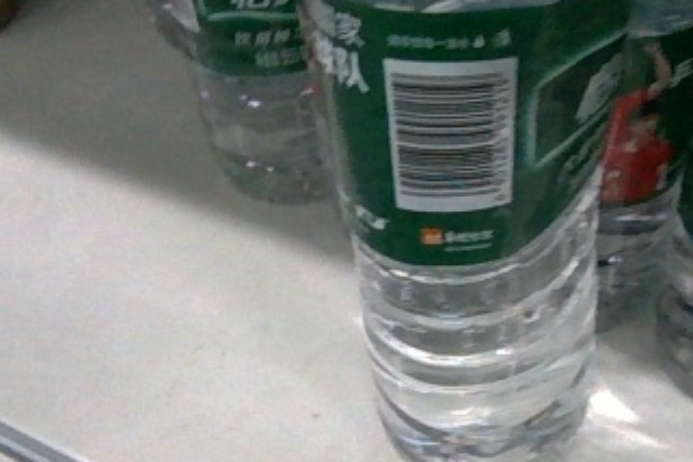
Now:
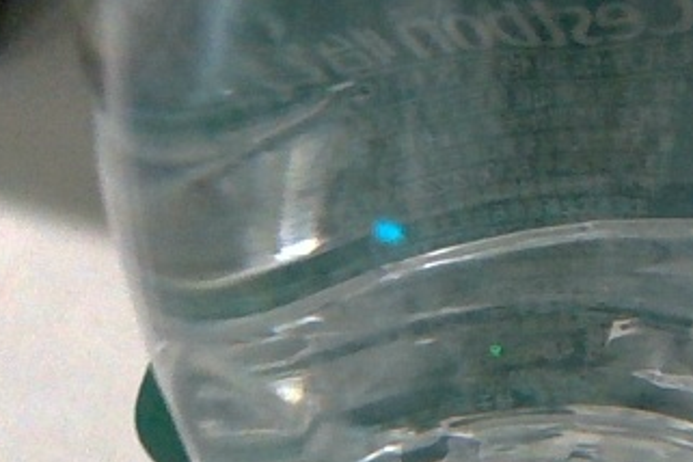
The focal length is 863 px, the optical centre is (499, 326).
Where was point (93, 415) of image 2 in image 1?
[64, 303]
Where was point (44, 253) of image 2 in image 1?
[39, 179]
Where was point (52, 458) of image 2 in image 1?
[26, 332]
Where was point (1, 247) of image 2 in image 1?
[3, 171]
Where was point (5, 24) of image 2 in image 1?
out of view
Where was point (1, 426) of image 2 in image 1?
out of view
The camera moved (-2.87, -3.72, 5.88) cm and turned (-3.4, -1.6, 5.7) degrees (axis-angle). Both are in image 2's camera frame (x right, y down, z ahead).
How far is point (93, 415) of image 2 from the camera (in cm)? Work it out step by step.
Match in image 1: (64, 303)
Lens distortion: small
Without the rotation = (64, 303) rotated by (3.4, 1.6, -5.7) degrees = (90, 294)
Parallax in y = 294 - 415 = -121 px
Pixels from centre = 294 - 326 = -32 px
Depth = (focal length × move down - pixels from centre × move ahead) / parallax = (863 × (-3.72) - (-32) × 5.88) / (-121) = (-3210.36 - (-188.16)) / (-121) = -3022.2 / (-121) = 25.0 cm
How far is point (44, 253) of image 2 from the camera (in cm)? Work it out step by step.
Match in image 1: (39, 179)
Lens distortion: small
Without the rotation = (39, 179) rotated by (3.4, 1.6, -5.7) degrees = (50, 174)
Parallax in y = 174 - 253 = -79 px
Pixels from centre = 174 - 326 = -152 px
Depth = (focal length × move down - pixels from centre × move ahead) / parallax = (863 × (-3.72) - (-152) × 5.88) / (-79) = (-3210.36 - (-893.76)) / (-79) = -2316.6 / (-79) = 29.3 cm
